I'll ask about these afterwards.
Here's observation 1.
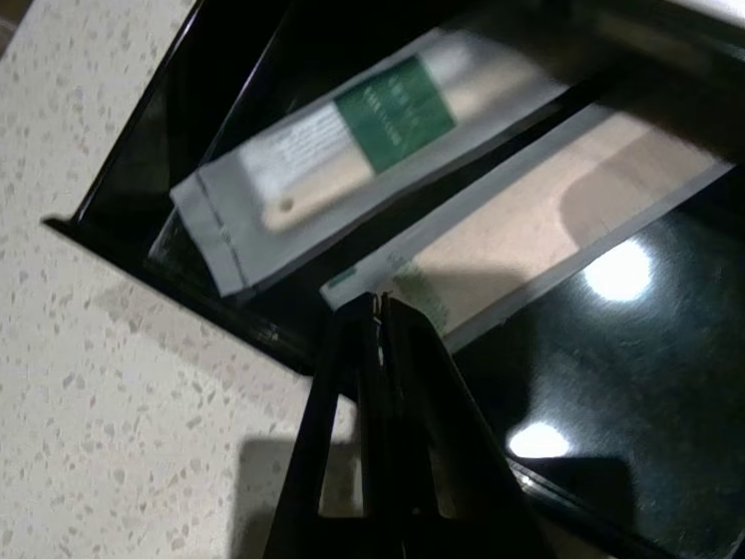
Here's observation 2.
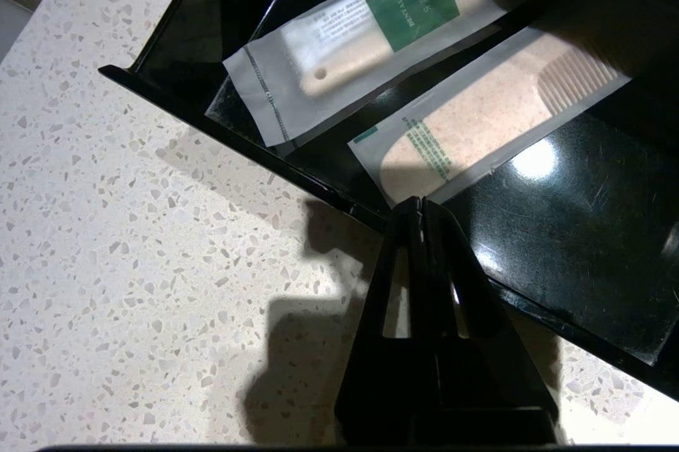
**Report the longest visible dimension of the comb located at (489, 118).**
The real-world length of the comb located at (489, 118) comes to approximately 8.8 cm.

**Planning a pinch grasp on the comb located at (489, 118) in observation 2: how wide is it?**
To fit around the comb located at (489, 118) in observation 2, the fingers should spread 3.5 cm.

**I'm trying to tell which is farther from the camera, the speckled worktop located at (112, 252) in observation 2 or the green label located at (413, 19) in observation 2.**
As for the speckled worktop located at (112, 252) in observation 2 and the green label located at (413, 19) in observation 2, the farther away is the speckled worktop.

